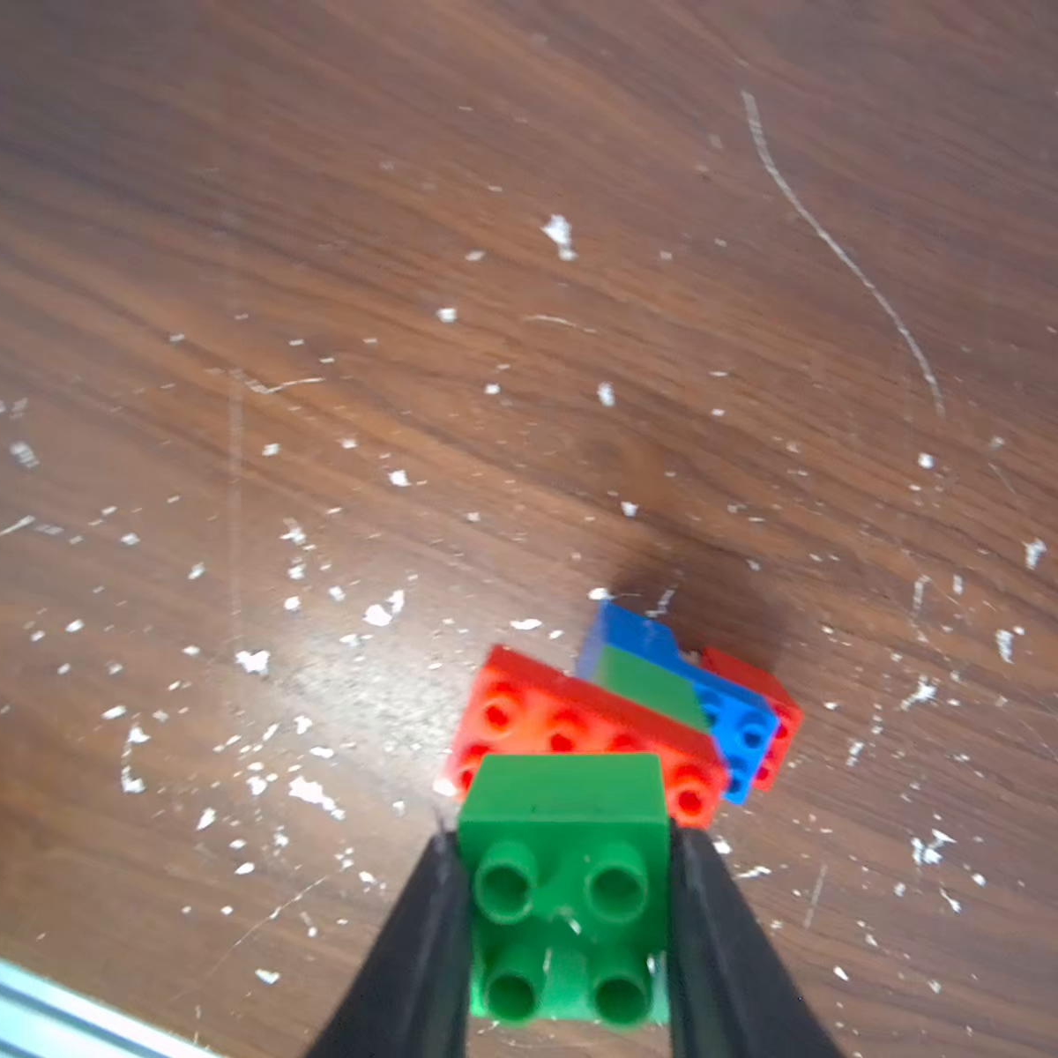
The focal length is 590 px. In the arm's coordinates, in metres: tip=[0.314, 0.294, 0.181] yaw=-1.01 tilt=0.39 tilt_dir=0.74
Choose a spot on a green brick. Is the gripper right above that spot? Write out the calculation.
Green brick: pixel (564, 879)
Where the gripper would land: (554, 872)
Gap right in the image ≈ 0.003 m
Gap up in the image ≈ 0.006 m
Image right, in the arm's axes = (cos(yaw), sin(yaw)) = (cos(-1.01), sin(-1.01)) = (0.532, -0.847)
Image up, in the arm's axes = (-sin(yaw), cos(yaw)) = (0.847, 0.532)
Move = gap right · image right + gap up · image up = 0.003 · (0.532, -0.847) + 0.006 · (0.847, 0.532) = (0.007, 0.001) m
New position = tip + move = (0.314, 0.294) + (0.007, 0.001) = (0.321, 0.295) m
Length of the move = √(0.007² + 0.001²) = 0.007 m
Lined up (within 0.02 m)? 0.007 < 0.02, so yes
